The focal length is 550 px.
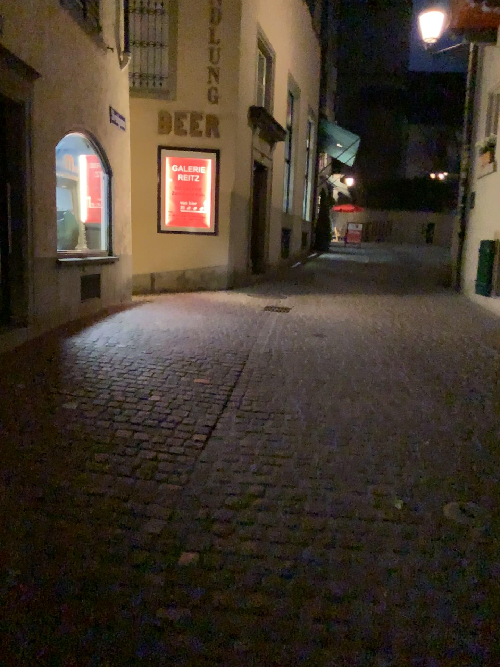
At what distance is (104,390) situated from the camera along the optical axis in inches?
151

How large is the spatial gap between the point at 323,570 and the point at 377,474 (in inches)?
34.7

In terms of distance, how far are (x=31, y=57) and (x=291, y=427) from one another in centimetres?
380

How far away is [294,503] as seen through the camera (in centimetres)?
253

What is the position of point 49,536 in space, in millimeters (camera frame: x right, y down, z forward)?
(-774, 816, 2129)

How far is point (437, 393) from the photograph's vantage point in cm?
416

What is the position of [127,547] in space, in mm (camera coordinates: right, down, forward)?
(-477, 868, 2158)

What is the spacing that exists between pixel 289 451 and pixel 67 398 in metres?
1.54

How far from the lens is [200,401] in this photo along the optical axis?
381 centimetres

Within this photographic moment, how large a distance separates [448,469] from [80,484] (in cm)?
186

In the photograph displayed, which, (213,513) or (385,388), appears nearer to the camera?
(213,513)

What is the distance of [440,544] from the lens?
2215 millimetres

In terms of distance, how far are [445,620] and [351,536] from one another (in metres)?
0.53

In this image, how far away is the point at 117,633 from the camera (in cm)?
172

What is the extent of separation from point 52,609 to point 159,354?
10.4 feet

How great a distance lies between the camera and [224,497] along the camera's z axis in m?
2.56

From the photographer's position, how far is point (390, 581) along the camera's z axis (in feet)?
6.53

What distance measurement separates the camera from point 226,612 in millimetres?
1820

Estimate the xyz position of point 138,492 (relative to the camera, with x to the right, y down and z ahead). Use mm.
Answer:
(-518, 776, 2564)
